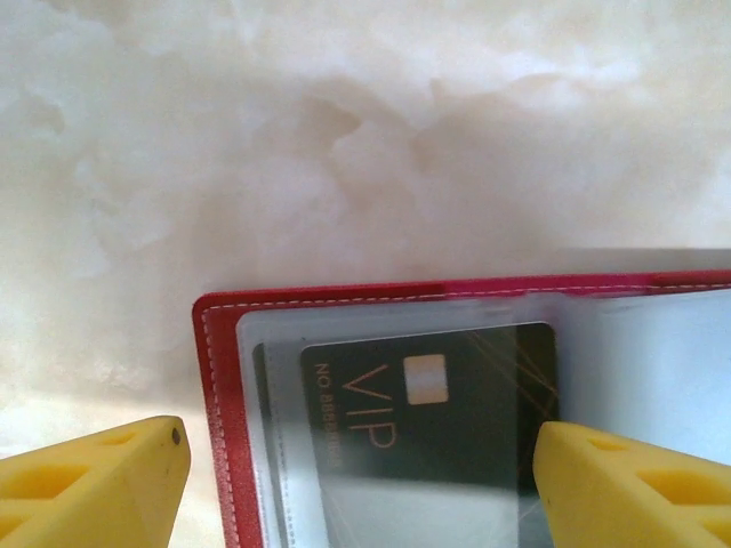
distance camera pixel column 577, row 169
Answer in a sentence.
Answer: From the viewpoint of this photo, pixel column 577, row 169 is 9.5 centimeters away.
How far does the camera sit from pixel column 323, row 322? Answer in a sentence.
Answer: The distance from the camera to pixel column 323, row 322 is 9.7 centimeters.
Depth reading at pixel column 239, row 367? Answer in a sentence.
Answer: In this image, the depth of pixel column 239, row 367 is roughly 10.4 centimeters.
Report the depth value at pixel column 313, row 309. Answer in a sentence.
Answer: The depth of pixel column 313, row 309 is 10.0 centimeters.
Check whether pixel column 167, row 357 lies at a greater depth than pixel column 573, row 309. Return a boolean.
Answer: True
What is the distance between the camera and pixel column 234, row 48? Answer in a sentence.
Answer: The distance between the lens and pixel column 234, row 48 is 9.7 centimeters.
